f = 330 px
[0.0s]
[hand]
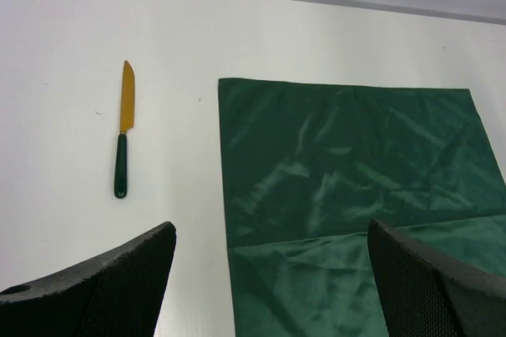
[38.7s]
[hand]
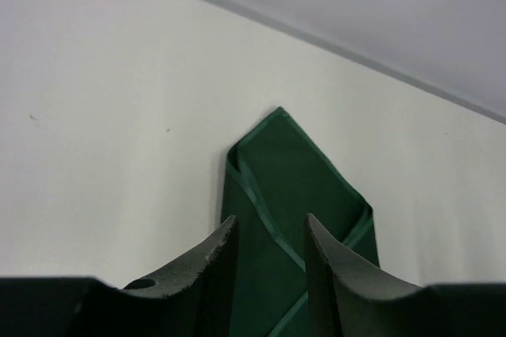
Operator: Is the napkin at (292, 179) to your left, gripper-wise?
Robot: No
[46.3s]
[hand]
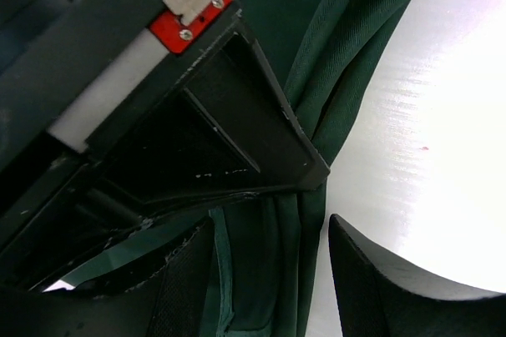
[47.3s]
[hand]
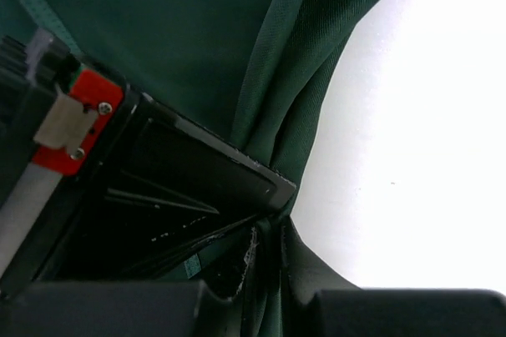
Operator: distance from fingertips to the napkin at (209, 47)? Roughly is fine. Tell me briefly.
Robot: 8 cm from the fingertips.
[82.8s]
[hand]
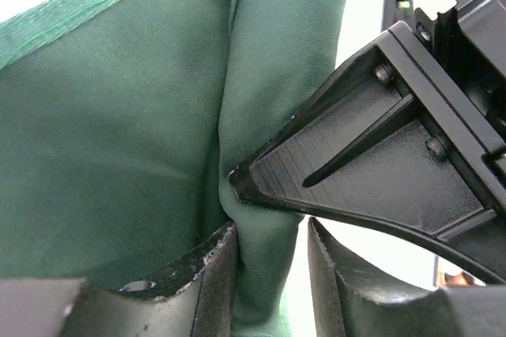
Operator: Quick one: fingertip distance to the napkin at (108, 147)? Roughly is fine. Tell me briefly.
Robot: Close to 7 cm.
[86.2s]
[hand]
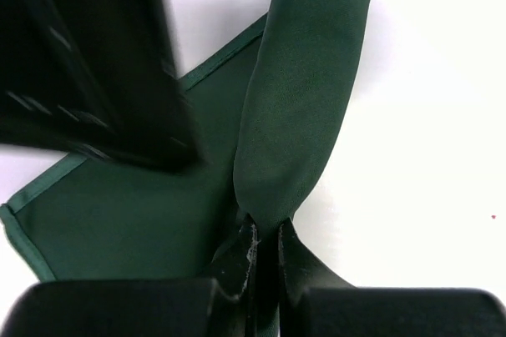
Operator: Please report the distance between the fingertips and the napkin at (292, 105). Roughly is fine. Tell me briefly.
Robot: Distance is 5 cm.
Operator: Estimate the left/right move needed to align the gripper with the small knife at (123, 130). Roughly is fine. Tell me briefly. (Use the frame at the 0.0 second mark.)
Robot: Approximately 18 cm left.
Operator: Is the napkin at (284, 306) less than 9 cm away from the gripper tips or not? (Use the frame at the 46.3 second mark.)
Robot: Yes
